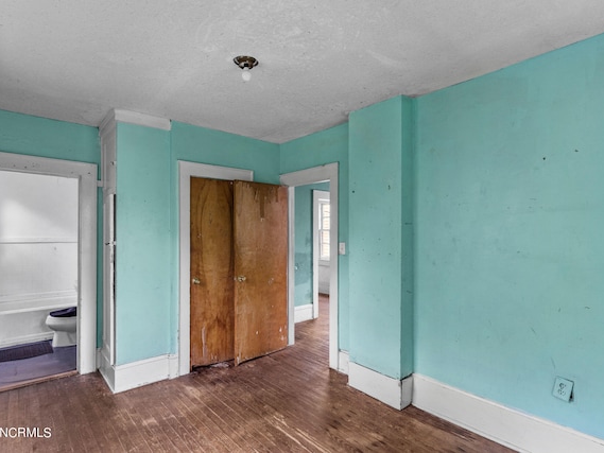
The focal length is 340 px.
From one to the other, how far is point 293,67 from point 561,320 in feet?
7.14

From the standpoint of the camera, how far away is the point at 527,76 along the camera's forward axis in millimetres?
2066

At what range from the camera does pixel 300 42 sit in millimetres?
1835

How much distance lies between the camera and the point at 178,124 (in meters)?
3.14

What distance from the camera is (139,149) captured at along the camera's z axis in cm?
290

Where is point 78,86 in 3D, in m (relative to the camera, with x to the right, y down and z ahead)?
(-1.57, -0.98, 2.32)

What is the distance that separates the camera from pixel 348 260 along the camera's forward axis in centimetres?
306

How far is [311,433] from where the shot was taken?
7.24 ft

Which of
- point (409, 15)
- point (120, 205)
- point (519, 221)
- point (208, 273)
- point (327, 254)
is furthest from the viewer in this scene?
point (327, 254)

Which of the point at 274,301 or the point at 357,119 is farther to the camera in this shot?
the point at 274,301

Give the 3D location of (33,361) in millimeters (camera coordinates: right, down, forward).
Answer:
(-2723, 1367, 3358)

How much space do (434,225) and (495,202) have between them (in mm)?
437

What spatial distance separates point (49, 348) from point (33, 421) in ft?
5.74

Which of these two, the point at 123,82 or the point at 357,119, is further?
the point at 357,119

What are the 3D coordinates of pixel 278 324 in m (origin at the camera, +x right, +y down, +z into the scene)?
(-0.26, 1.08, 3.72)

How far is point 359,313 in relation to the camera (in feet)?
9.34

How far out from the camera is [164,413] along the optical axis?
8.02 ft

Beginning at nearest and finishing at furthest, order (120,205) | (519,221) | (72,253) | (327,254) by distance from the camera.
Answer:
(519,221), (120,205), (72,253), (327,254)

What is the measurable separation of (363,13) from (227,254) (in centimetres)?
249

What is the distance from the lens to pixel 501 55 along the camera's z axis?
200cm

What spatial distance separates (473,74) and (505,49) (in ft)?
1.02

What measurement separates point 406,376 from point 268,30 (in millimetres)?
2484
